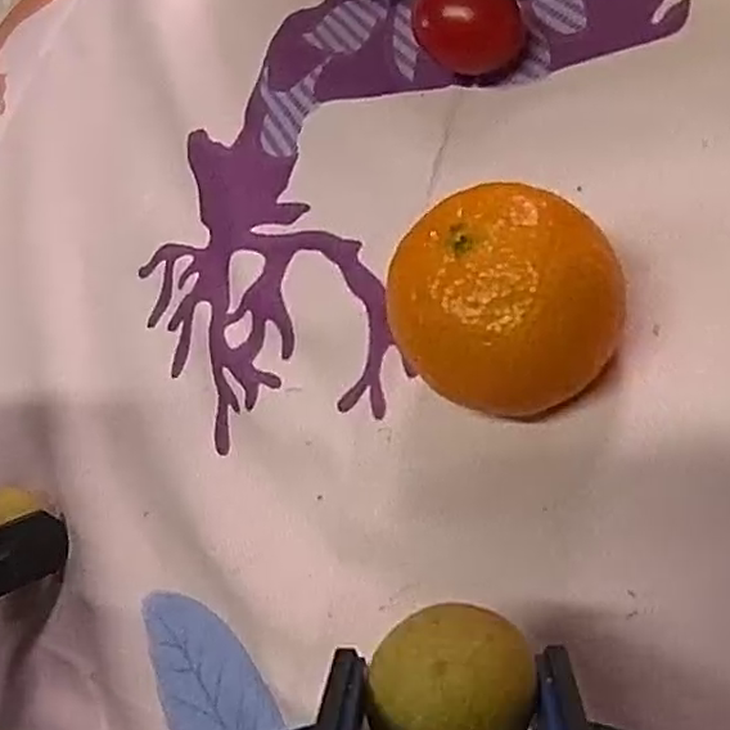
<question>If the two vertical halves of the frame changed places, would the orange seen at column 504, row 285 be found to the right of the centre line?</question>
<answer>No.</answer>
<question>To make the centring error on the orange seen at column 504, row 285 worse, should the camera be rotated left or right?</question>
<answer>Left.</answer>
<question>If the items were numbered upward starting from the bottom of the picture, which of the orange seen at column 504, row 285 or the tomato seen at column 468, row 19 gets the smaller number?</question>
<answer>The orange.</answer>
